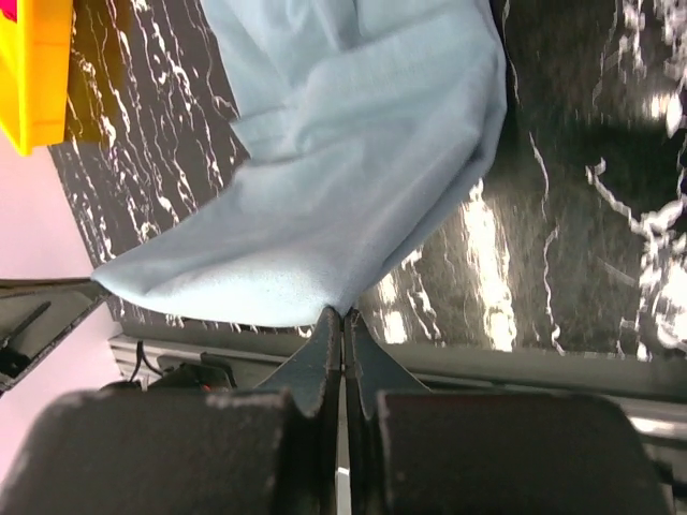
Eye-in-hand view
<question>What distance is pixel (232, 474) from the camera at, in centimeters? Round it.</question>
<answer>3 centimeters</answer>
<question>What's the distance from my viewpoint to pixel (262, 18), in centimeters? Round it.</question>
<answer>32 centimeters</answer>
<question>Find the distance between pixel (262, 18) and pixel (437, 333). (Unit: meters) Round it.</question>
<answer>0.28 meters</answer>
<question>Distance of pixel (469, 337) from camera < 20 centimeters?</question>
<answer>no</answer>
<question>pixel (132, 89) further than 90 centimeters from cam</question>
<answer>no</answer>
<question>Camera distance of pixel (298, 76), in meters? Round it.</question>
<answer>0.33 meters</answer>
